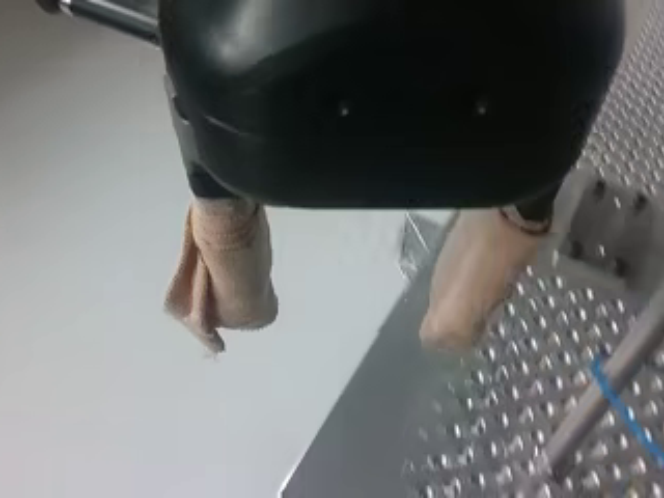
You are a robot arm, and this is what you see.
which nearer the spot at pixel (382, 467) or the spot at pixel (594, 339): the spot at pixel (382, 467)
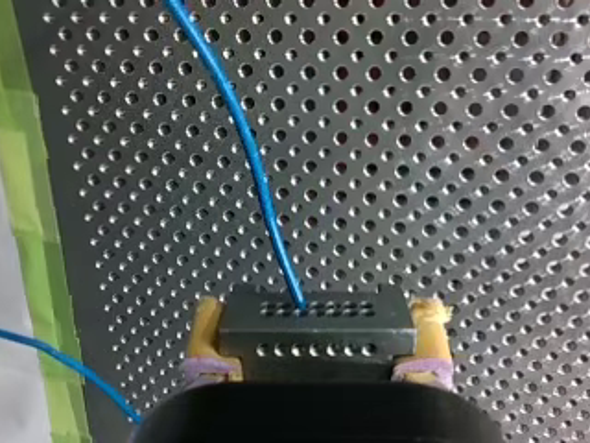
which nearer the dark connector seen at (316, 327) or the spot at pixel (318, 287): the dark connector seen at (316, 327)
